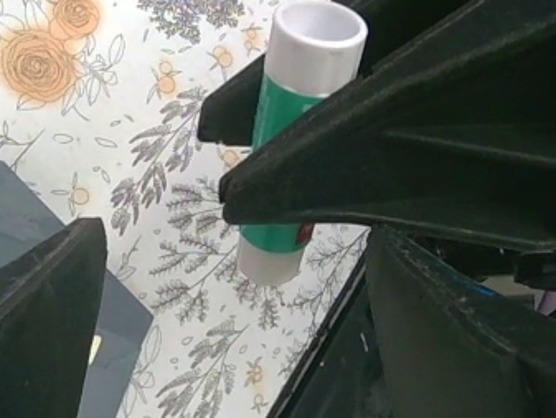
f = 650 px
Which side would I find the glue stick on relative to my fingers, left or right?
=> right
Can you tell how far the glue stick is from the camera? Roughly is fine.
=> 12 cm
